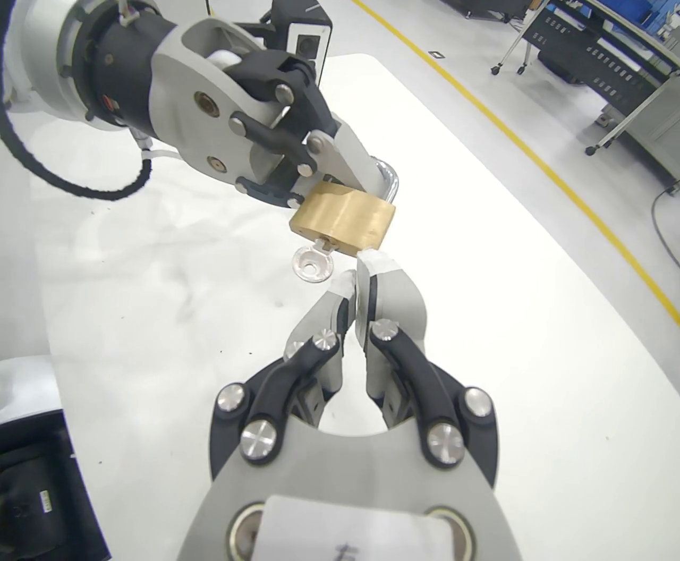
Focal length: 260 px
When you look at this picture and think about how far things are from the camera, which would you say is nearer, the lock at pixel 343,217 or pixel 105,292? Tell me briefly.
It looks like the lock at pixel 343,217 is nearer.
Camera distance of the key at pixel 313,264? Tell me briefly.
Roughly 0.13 m from the viewpoint.
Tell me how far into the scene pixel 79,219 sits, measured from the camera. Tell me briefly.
I'd estimate 0.28 m.
